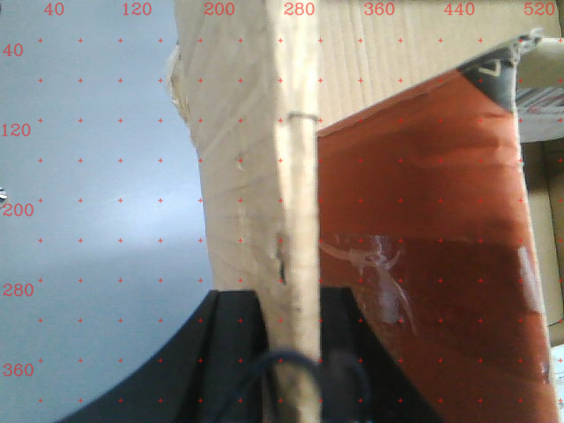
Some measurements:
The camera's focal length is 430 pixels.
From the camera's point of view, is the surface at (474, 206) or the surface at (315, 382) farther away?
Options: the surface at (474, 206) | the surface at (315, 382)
the surface at (474, 206)
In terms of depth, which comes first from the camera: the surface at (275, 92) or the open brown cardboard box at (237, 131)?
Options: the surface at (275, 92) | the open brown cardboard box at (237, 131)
the surface at (275, 92)
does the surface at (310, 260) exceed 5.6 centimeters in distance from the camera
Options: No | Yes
Yes
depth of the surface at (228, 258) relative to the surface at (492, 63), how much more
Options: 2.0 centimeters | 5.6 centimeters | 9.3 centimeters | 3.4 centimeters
3.4 centimeters
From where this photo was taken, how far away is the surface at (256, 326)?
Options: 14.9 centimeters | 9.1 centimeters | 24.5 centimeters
9.1 centimeters
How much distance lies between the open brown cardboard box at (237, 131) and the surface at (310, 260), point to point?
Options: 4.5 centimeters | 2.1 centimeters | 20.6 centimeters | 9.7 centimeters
4.5 centimeters
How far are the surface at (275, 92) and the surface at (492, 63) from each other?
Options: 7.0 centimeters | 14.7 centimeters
7.0 centimeters
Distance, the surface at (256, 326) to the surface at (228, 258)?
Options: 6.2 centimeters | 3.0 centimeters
6.2 centimeters
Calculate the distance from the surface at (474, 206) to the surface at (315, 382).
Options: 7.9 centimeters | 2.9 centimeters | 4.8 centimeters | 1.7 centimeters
7.9 centimeters
